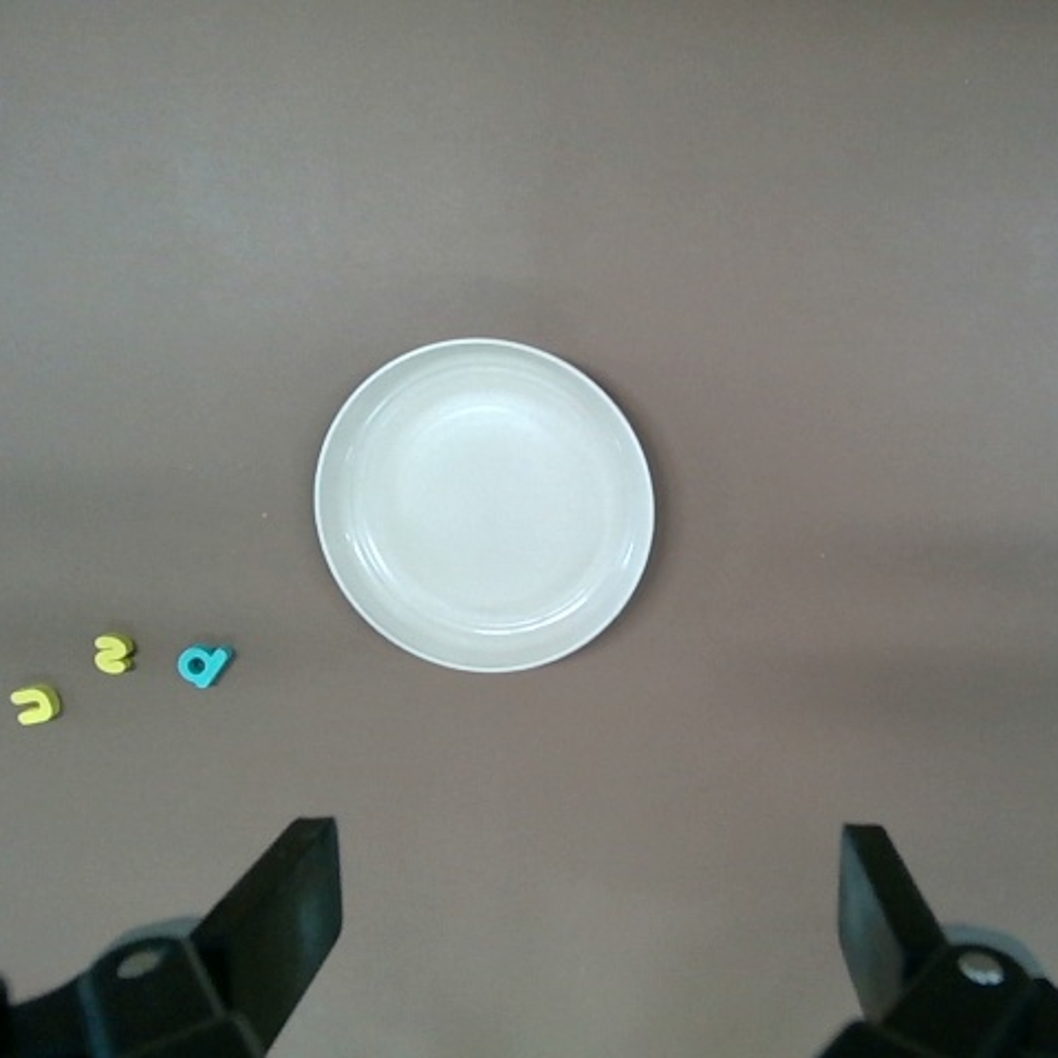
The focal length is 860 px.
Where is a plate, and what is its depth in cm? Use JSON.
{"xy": [483, 486], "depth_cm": 51.4}
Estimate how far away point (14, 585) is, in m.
0.54
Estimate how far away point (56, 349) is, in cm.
50.6
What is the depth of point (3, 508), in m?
0.53
